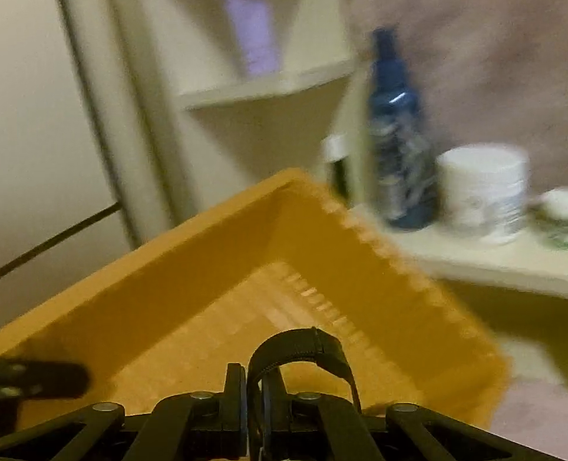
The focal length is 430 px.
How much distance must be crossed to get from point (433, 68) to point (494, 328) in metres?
0.218

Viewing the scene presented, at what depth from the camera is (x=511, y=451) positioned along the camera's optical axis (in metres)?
0.064

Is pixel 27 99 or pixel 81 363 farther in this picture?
pixel 27 99

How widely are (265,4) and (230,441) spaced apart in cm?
32.7

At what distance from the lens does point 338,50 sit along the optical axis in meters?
0.352

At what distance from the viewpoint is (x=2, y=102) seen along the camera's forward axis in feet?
1.339

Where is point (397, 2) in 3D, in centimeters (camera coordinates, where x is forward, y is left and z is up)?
(29.0, -8.7, 17.2)

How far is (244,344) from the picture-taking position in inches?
10.70

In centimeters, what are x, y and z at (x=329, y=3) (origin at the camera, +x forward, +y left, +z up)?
(33.5, -4.1, 19.3)

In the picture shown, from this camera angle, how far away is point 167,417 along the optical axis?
0.078m

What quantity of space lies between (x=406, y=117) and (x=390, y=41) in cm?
5.4

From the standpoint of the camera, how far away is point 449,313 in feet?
0.881

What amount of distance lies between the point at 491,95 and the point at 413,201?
99 mm

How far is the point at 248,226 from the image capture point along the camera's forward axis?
0.277m

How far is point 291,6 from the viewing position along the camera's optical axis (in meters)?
0.354

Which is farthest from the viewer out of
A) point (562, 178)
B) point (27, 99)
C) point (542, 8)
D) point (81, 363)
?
point (27, 99)

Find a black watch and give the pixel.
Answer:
(300,381)

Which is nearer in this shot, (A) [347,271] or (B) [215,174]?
(A) [347,271]
